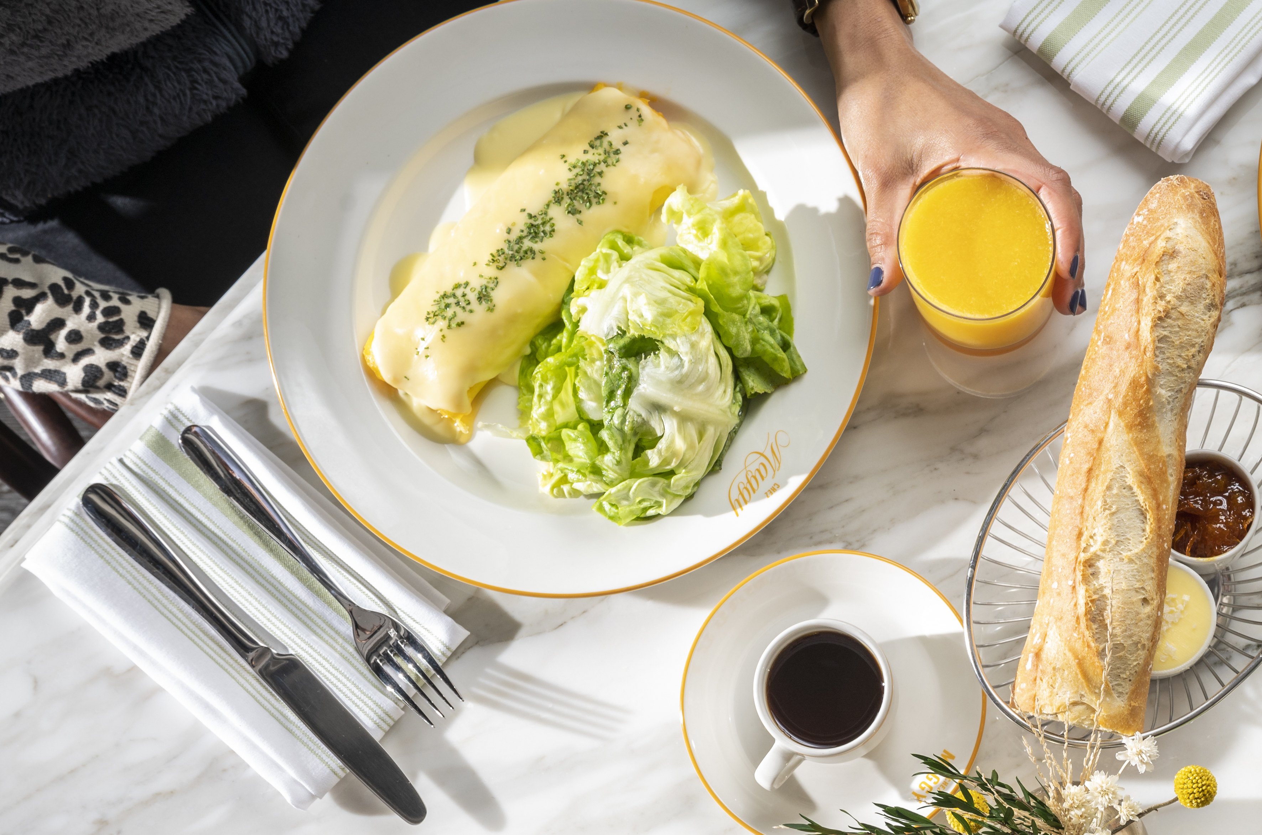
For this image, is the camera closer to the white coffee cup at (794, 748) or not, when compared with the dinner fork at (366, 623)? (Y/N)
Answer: Y
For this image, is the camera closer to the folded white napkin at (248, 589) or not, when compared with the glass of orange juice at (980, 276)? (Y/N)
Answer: N
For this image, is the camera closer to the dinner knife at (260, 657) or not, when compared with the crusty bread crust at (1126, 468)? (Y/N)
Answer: N
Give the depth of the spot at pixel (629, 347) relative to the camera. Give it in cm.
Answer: 48.4 cm
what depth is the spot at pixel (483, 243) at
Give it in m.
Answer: 0.538 m
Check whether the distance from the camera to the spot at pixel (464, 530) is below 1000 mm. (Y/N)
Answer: Y
